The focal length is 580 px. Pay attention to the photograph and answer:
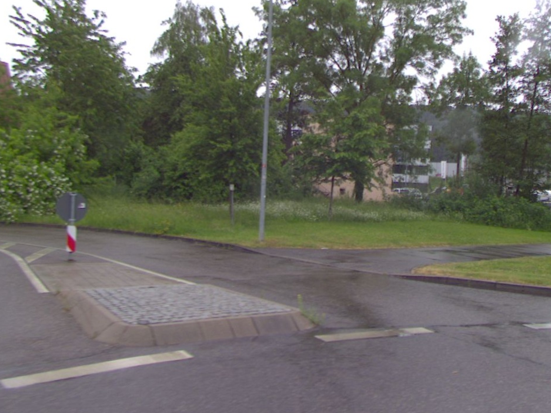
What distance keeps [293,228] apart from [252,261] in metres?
7.54

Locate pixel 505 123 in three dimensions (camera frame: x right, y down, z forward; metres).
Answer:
(14.59, -5.06, 36.44)

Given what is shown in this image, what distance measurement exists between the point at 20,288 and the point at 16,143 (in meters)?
15.2

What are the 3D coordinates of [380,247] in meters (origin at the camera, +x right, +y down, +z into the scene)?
(3.24, 1.19, 17.80)

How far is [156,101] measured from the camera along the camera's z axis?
4113 cm

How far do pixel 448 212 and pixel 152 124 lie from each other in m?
21.4

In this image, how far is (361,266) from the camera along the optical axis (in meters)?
13.4

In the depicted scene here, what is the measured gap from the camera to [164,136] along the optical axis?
4065 cm

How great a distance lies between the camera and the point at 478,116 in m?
34.8

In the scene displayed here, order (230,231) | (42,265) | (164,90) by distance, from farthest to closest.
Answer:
(164,90) > (230,231) > (42,265)

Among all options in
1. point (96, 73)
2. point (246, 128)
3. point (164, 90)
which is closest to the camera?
point (246, 128)

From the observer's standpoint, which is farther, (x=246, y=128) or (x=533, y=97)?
(x=533, y=97)

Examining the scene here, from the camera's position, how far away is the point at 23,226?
19.6m

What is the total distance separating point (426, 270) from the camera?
1233 centimetres

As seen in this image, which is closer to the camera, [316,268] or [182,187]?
[316,268]

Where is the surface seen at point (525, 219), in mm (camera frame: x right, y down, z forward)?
(13128, 659, 30089)

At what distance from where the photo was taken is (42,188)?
21.8 m

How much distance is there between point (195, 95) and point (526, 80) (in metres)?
22.1

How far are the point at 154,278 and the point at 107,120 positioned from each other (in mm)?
23781

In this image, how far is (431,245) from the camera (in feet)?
62.7

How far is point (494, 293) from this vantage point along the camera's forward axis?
393 inches

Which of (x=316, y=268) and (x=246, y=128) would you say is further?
(x=246, y=128)

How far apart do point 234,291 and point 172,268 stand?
11.2ft
